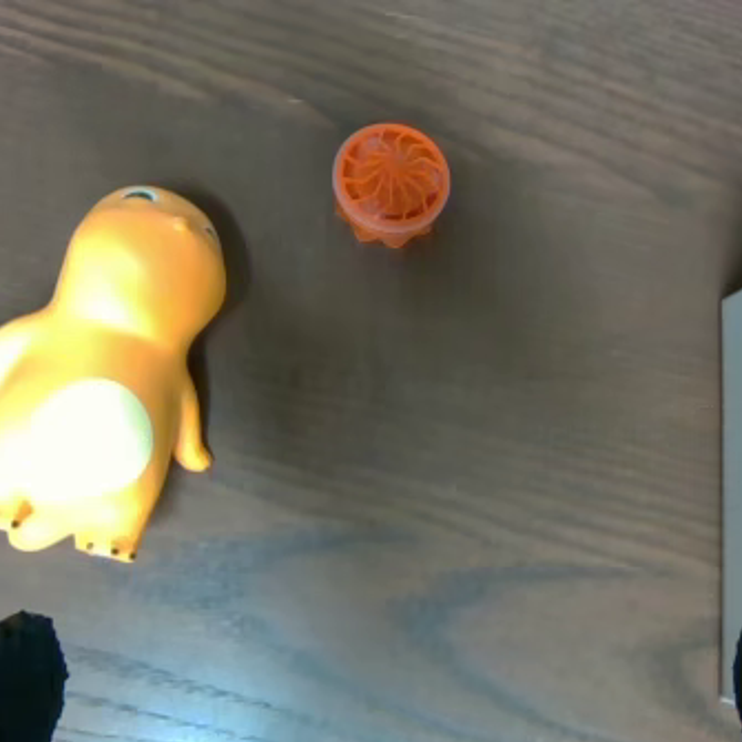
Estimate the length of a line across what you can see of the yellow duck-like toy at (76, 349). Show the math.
True size ≈ 11.8 cm
Endpoints: (58, 542), (90, 211)
Size in pixels = √((90 − 58)² + (542 − 211)²) = 333 px
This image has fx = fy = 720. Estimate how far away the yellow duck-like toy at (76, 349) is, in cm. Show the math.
Distance from the camera = focal length × true size ÷ size in pixels = 720 × 11.8 ÷ 333 = 25.5 cm
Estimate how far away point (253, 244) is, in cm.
32.6
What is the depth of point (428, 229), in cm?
33.1
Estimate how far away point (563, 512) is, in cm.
32.2
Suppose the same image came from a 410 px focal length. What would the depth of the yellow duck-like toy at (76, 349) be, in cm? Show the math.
Distance from the camera = focal length × true size ÷ size in pixels = 410 × 11.8 ÷ 333 = 14.5 cm
